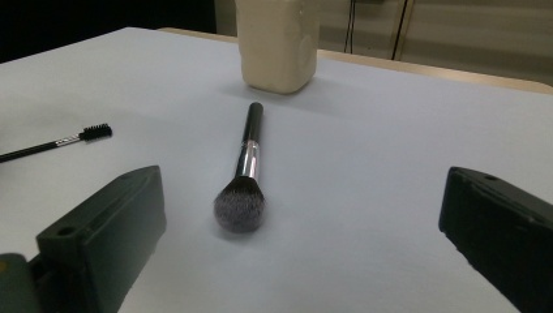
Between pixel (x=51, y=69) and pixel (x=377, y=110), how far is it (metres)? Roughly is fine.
0.49
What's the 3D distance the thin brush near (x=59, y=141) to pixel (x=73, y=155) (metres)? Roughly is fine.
0.03
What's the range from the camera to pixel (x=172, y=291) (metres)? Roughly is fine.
0.16
